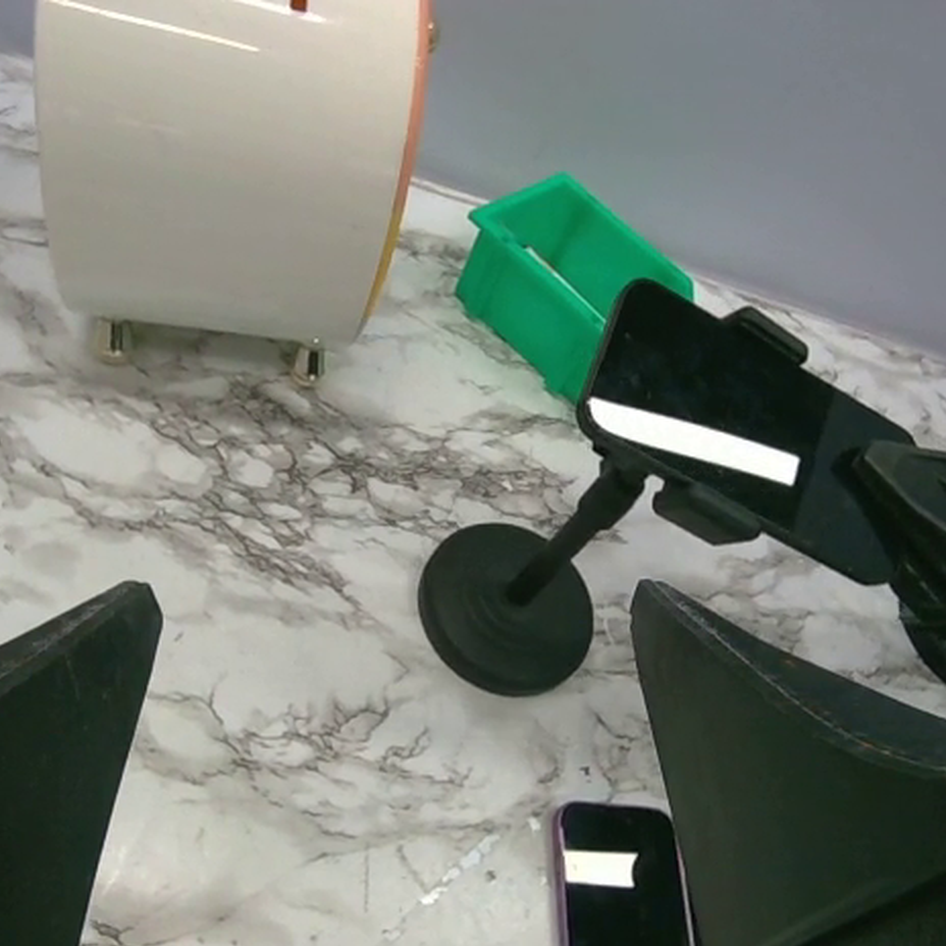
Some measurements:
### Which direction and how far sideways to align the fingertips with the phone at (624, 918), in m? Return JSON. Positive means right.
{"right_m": 0.107}

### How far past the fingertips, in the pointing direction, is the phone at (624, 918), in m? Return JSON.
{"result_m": 0.016}

